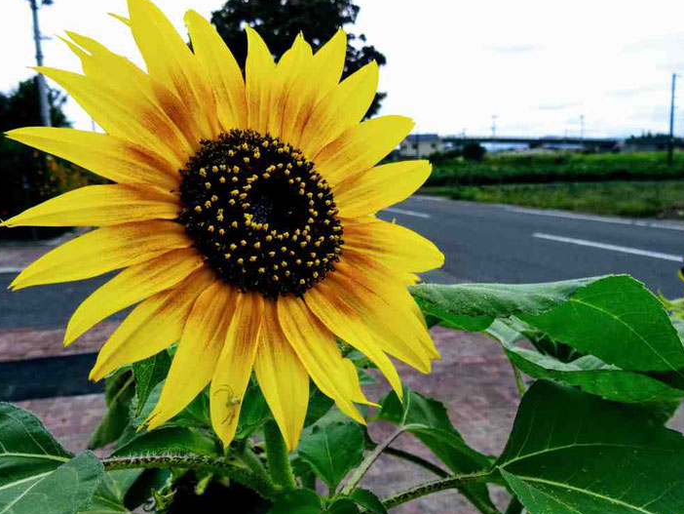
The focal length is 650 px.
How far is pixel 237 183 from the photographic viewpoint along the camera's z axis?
57 cm

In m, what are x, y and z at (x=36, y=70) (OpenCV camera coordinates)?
(-0.22, -0.13, 0.45)

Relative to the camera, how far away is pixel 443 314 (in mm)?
571

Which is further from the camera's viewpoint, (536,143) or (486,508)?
(536,143)

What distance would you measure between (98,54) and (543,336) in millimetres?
560

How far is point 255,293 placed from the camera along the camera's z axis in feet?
1.82

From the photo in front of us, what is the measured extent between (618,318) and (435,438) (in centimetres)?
25

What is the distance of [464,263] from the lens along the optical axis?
959 cm

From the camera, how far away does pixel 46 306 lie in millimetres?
7044

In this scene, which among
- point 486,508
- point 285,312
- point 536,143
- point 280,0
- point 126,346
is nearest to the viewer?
point 126,346

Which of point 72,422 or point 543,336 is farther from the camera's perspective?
point 72,422

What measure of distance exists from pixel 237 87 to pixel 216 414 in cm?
29

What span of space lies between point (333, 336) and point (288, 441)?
0.39 ft

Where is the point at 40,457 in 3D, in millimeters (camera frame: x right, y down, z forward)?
(-247, 165, 516)

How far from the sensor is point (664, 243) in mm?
11420

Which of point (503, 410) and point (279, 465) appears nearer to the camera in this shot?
point (279, 465)

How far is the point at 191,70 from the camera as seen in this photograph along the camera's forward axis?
0.55m

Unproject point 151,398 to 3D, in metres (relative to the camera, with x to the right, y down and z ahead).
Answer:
(-0.19, 0.14, 0.63)

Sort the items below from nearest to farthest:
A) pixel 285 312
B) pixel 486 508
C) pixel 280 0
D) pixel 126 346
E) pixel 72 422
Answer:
pixel 126 346, pixel 285 312, pixel 486 508, pixel 280 0, pixel 72 422

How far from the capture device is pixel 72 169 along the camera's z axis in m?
11.1

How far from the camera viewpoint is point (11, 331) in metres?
6.03

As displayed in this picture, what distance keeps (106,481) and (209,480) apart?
120mm

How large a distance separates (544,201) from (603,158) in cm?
2219
